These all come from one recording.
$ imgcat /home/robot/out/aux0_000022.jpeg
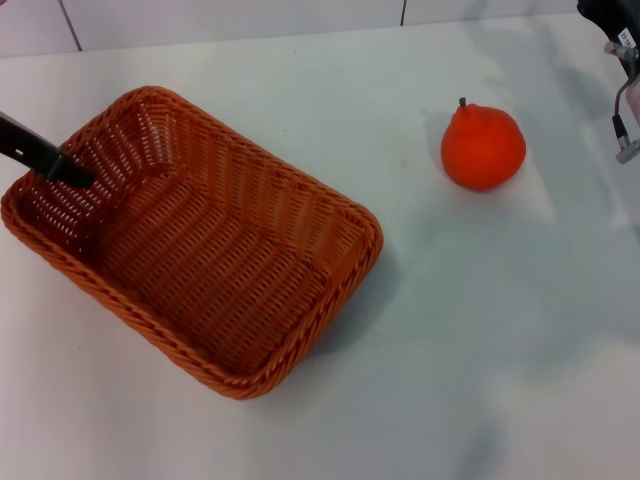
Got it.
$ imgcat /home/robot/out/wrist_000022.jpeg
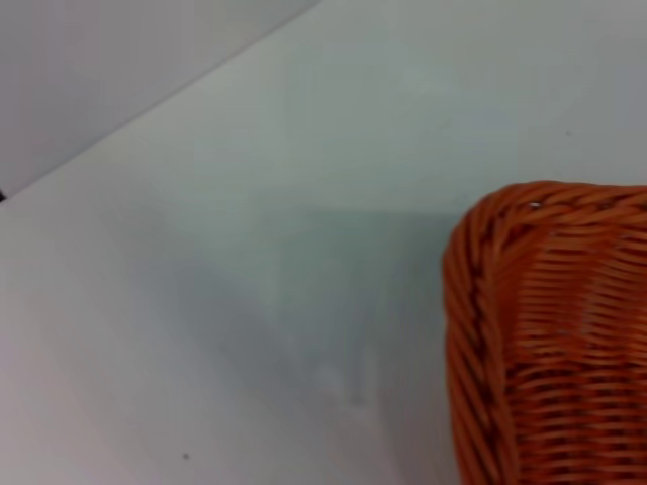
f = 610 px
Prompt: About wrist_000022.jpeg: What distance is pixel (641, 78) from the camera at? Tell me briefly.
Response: Roughly 34.8 centimeters from the viewpoint.

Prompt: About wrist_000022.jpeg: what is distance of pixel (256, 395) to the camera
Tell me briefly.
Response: Its depth is about 25.9 centimeters.

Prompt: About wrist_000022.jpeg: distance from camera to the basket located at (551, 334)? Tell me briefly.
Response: Approximately 27.1 centimeters.

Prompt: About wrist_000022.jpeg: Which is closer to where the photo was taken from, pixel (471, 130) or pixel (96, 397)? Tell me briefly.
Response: Pixel (96, 397), by the look of it.

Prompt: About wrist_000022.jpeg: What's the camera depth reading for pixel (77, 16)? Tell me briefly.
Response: Roughly 23.9 centimeters from the viewpoint.

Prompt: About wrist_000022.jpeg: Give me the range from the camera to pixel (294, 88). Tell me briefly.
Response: Close to 33.3 centimeters.

